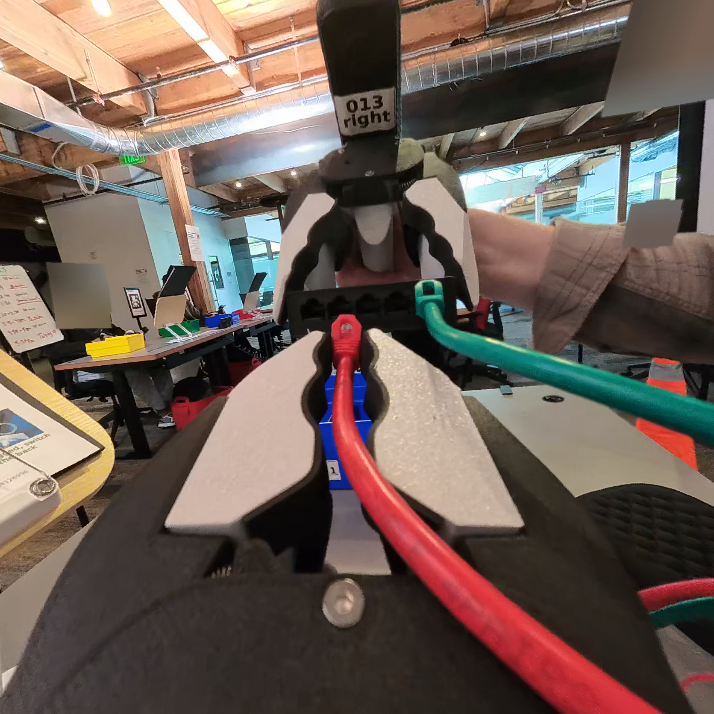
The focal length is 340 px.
[request] Check whether the distance from the camera to pixel (478,100) exceeds 2 m.
[reply] Yep
[request] Tell me whether pixel (287,59) is closer to the camera than pixel (69,525).
[reply] Nope
[request] Which of the two, pixel (80,492) or pixel (456,87), is further from the camera? Reply in plain English.
[reply] Pixel (456,87), by depth.
[request] What's the distance to pixel (511,627) from the camera position in m? Reply in plain English.
[reply] Looks like 0.05 m.
[request] Give me the direct distance from pixel (69,525) to pixel (637,466). Measure in m. Reply in plain English.
[reply] It comes to 2.29 m.
[request] camera to pixel (637,466) distance pls
Measure in m. Reply in plain English.
[reply] 0.43 m from the camera.
[request] Kindly provide the distance between pixel (456,87) and pixel (511,627). Measure in m. Reply in plain English.
[reply] roughly 4.71 m
